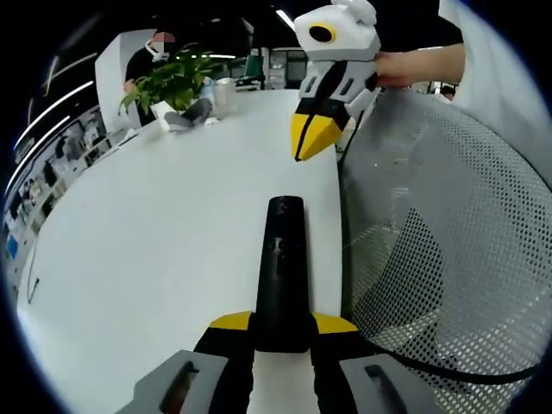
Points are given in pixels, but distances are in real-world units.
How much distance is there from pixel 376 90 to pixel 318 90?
65mm

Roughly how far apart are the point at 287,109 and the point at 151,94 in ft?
1.63

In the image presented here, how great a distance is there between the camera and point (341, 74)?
14.5 centimetres

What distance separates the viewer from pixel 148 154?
0.38 metres

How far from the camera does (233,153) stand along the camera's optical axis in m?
0.32

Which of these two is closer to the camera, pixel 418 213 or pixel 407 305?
pixel 407 305

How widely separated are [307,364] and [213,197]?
0.22 metres

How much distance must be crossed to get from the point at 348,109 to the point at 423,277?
0.560ft

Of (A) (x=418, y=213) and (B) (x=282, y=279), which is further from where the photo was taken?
(A) (x=418, y=213)

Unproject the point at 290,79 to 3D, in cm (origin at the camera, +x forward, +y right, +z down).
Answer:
(449.4, 18.2, -441.5)

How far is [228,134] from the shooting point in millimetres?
400

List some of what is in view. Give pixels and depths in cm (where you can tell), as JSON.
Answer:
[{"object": "white table", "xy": [155, 233], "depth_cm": 18.9}, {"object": "long black remote control", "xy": [283, 258], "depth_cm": 13.3}, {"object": "potted plant", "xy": [172, 78]}]

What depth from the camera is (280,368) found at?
0.10 metres

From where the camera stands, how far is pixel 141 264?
157 mm

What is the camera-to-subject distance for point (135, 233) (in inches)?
7.41

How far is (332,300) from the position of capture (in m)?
0.13

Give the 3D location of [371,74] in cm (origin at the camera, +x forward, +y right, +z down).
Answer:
(12.1, 8.5, -14.3)
